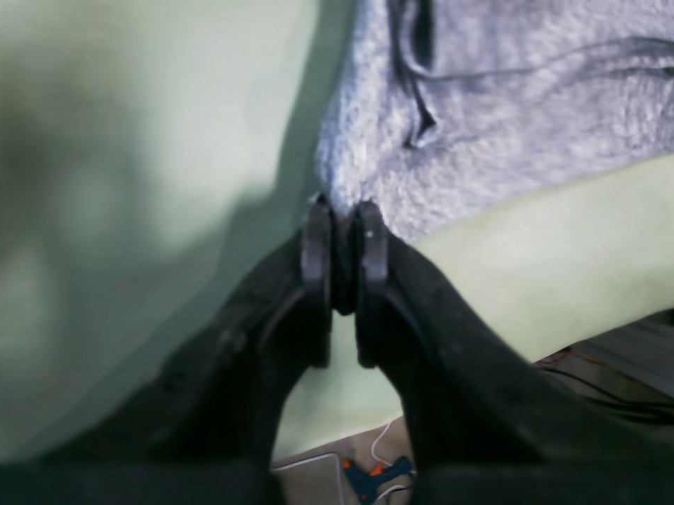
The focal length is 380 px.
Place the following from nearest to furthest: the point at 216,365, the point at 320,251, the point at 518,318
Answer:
the point at 216,365 < the point at 320,251 < the point at 518,318

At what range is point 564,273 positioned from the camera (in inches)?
7.40

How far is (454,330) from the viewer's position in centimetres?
7.0

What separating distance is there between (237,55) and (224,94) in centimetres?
1.3

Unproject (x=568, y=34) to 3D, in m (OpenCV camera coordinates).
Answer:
(0.090, -0.084, 0.145)

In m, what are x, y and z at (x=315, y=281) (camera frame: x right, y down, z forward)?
(-0.005, 0.007, 0.087)

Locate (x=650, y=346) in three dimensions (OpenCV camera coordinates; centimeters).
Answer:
(28.1, 8.4, 33.0)

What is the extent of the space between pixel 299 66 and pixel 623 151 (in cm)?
15.1

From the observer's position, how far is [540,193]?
17.3 centimetres

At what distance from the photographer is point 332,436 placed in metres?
0.169

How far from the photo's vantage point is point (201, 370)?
6.4cm

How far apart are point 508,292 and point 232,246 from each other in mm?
129

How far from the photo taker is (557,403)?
0.055 metres

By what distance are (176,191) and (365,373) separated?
10.6cm

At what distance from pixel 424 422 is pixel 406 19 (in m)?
0.126

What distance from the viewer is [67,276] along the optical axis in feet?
0.415

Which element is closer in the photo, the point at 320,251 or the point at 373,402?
the point at 320,251

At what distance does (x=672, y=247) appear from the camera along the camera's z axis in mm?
207

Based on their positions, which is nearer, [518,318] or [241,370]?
[241,370]

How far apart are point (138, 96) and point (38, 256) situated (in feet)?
0.197

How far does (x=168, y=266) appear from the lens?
5.31 inches

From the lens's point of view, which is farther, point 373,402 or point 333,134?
point 373,402

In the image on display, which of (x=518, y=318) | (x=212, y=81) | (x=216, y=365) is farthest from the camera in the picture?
(x=518, y=318)
